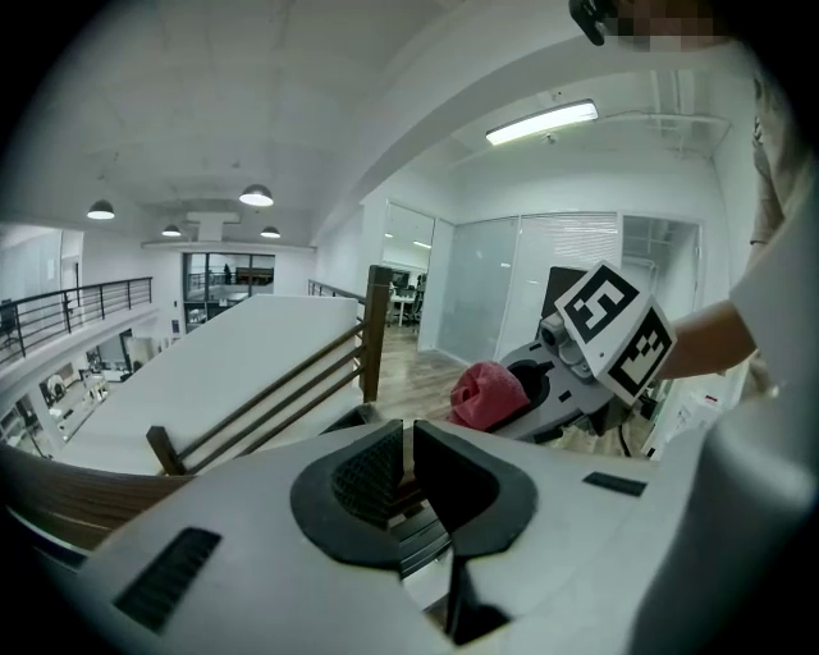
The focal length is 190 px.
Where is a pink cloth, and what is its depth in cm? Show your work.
Pixel: (488, 394)
Edge pixels: (465, 371), (496, 423)
Apparent size = sqrt((496 - 465)**2 + (423 - 371)**2) = 61 px
Actual size ~ 6.0 cm
Depth = focal length * actual size / apparent size = 190 * 6.0 / 61 = 18.7 cm
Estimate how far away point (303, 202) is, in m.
4.72
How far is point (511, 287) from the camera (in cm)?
259.8
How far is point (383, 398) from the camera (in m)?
2.00
